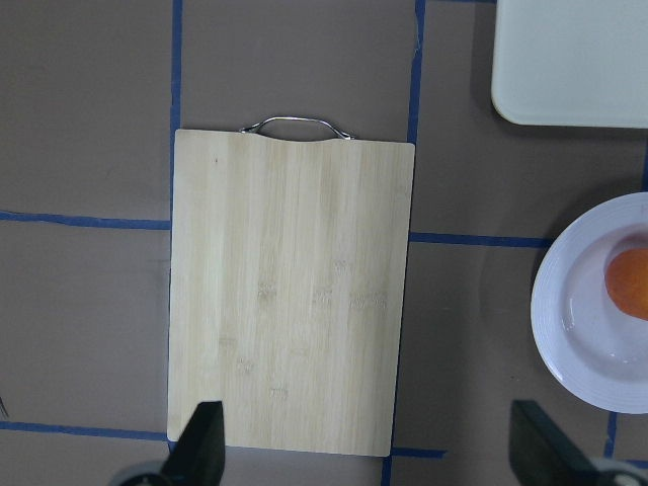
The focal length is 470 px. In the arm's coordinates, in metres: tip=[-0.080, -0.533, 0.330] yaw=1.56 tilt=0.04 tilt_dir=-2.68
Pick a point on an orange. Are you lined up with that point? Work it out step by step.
Orange: pixel (626, 273)
Spot straight below the gripper: (347, 275)
Offset right in the image ≈ 0.261 m
Offset up in the image ≈ 0.004 m
Image right, in the arm's axes = (cos(yaw), sin(yaw)) = (cos(1.56), sin(1.56)) = (0.011, 1.000)
Image up, in the arm's axes = (-sin(yaw), cos(yaw)) = (-1.000, 0.011)
Move = offset right · image right + offset up · image up = 0.261 · (0.011, 1.000) + 0.004 · (-1.000, 0.011) = (-0.001, 0.261) m
Target = tip + move = (-0.080, -0.533) + (-0.001, 0.261) = (-0.081, -0.272) m
Length of the move = √((-0.001)² + 0.261²) = 0.261 m
Lined up (within 0.02 m)? 0.261 ≥ 0.02, so no
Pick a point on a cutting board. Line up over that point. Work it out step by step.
Cutting board: pixel (289, 253)
Spot straight below the gripper: (347, 275)
Offset right in the image ≈ -0.060 m
Offset up in the image ≈ 0.025 m
Image right, in the arm's axes = (cos(yaw), sin(yaw)) = (cos(1.56), sin(1.56)) = (0.011, 1.000)
Image up, in the arm's axes = (-sin(yaw), cos(yaw)) = (-1.000, 0.011)
Move = offset right · image right + offset up · image up = -0.060 · (0.011, 1.000) + 0.025 · (-1.000, 0.011) = (-0.026, -0.060) m
Target = tip + move = (-0.080, -0.533) + (-0.026, -0.060) = (-0.106, -0.593) m
Length of the move = √((-0.026)² + (-0.060)²) = 0.065 m
Already lined up (within 0.02 m)? 0.065 ≥ 0.02, so no
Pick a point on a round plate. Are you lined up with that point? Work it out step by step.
Round plate: pixel (592, 344)
Spot straight below the gripper: (347, 275)
Offset right in the image ≈ 0.253 m
Offset up in the image ≈ -0.076 m
Image right, in the arm's axes = (cos(yaw), sin(yaw)) = (cos(1.56), sin(1.56)) = (0.011, 1.000)
Image up, in the arm's axes = (-sin(yaw), cos(yaw)) = (-1.000, 0.011)
Move = offset right · image right + offset up · image up = 0.253 · (0.011, 1.000) + (-0.076) · (-1.000, 0.011) = (0.079, 0.252) m
Target = tip + move = (-0.080, -0.533) + (0.079, 0.252) = (-0.001, -0.281) m
Length of the move = √(0.079² + 0.252²) = 0.264 m
Lined up (within 0.02 m)? 0.264 ≥ 0.02, so no
